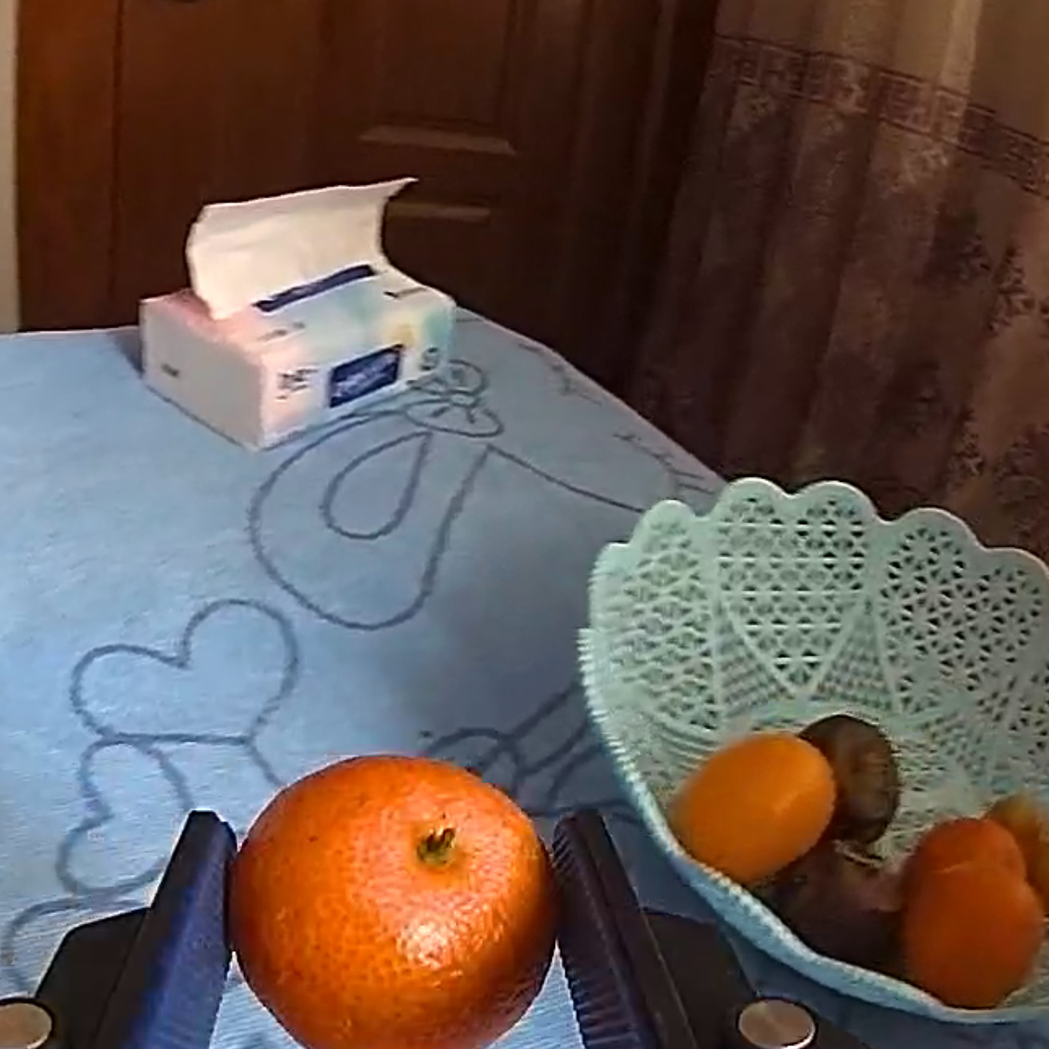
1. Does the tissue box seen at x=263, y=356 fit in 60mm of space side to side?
No
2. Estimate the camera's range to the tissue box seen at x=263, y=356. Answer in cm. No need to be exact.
41cm
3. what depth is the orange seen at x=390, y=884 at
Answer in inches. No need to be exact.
4in
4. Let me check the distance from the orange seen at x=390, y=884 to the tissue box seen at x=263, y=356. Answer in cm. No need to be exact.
34cm
